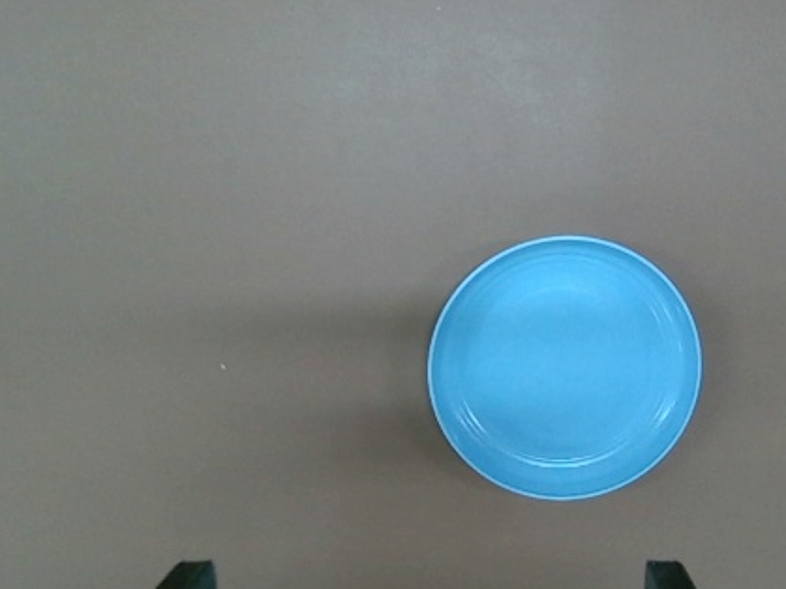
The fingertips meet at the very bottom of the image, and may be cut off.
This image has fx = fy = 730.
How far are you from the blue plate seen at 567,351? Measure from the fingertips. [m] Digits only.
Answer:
0.382
